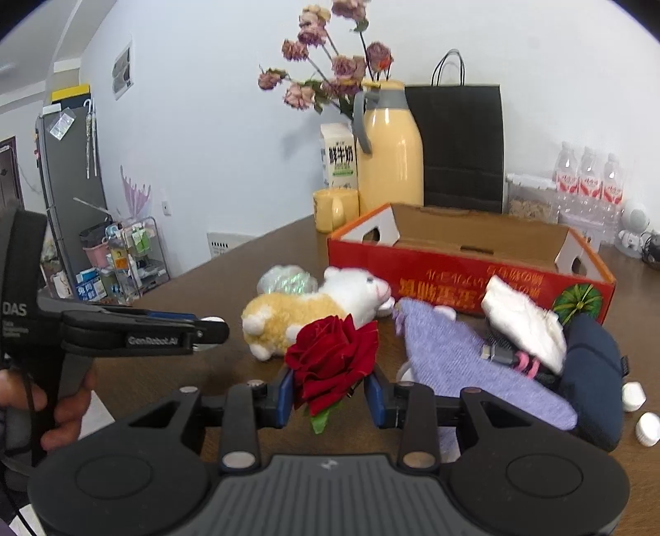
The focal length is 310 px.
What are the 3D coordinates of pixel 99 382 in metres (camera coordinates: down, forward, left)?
(0.092, 0.252, 0.249)

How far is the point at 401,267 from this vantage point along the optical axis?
1.042 feet

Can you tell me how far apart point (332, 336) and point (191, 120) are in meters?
1.43

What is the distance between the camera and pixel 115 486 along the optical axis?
3.9cm

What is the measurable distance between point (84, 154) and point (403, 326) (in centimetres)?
287.6

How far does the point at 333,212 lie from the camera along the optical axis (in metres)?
0.56

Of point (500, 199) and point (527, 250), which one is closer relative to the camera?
point (527, 250)

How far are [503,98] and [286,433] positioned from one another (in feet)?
2.63

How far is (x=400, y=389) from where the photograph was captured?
9.6 cm

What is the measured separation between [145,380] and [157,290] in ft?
0.78

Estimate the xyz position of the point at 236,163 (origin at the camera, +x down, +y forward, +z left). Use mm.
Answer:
(-524, 1088, 368)

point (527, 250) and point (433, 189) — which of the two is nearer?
point (527, 250)

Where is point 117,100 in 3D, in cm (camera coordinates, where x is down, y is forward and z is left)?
(-135.3, 139.5, 146.8)

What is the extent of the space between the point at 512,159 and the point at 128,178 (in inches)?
84.63

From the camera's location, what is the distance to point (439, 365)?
7.19 inches

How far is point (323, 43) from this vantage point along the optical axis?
0.50 m

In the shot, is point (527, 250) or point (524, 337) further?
point (527, 250)

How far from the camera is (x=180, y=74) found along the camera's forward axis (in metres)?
1.03

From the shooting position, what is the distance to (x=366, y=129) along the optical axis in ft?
1.75

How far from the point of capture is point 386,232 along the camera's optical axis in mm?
490

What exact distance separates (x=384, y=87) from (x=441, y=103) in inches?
6.06

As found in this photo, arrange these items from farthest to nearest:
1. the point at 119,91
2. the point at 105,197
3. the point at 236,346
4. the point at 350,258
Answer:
the point at 105,197 → the point at 119,91 → the point at 350,258 → the point at 236,346

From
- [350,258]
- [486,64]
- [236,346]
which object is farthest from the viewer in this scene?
[486,64]
